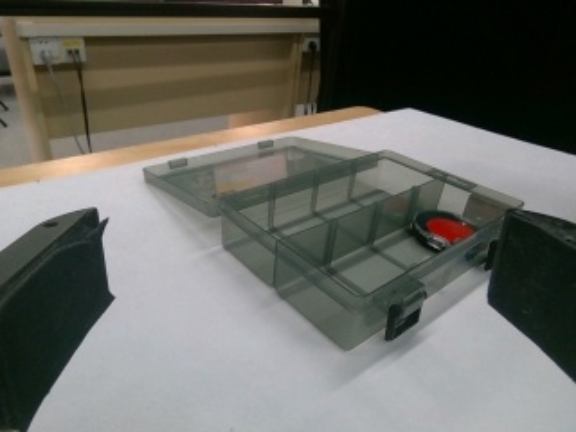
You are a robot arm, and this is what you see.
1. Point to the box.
(360, 261)
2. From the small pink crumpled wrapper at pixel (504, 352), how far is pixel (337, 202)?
I can't see the small pink crumpled wrapper here.
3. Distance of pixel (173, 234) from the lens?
The camera depth at pixel (173, 234) is 30.2 centimetres.
